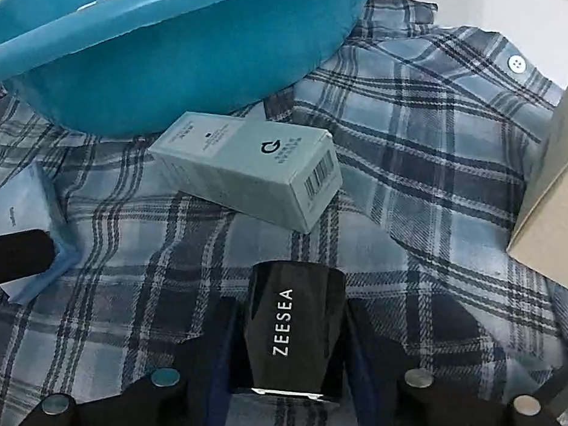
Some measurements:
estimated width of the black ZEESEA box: 0.03m
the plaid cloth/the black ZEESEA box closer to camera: the black ZEESEA box
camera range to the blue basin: 0.13m
